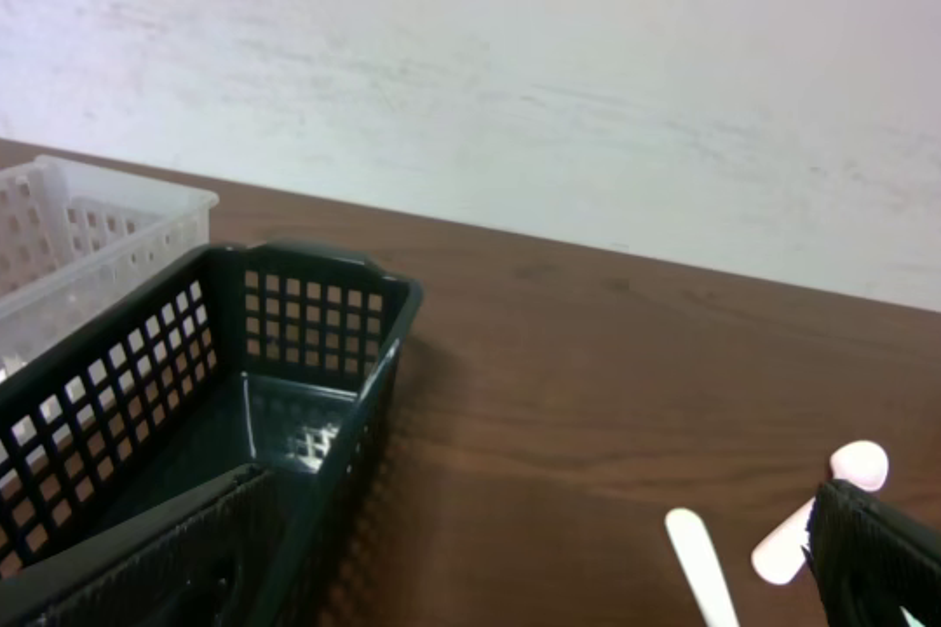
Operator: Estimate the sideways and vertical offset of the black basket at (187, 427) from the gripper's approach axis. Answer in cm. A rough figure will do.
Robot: Left: 19 cm, down: 11 cm
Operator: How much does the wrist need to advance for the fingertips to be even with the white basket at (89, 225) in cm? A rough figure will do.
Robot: 28 cm
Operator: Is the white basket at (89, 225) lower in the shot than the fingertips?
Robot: No
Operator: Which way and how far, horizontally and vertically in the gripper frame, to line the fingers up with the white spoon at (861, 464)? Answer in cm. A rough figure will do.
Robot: Right: 22 cm, down: 18 cm
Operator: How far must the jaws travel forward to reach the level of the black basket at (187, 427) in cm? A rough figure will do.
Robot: 18 cm
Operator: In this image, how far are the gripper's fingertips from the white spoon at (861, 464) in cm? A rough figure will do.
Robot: 36 cm
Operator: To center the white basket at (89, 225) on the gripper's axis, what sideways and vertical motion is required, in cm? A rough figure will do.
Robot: Left: 30 cm, down: 3 cm
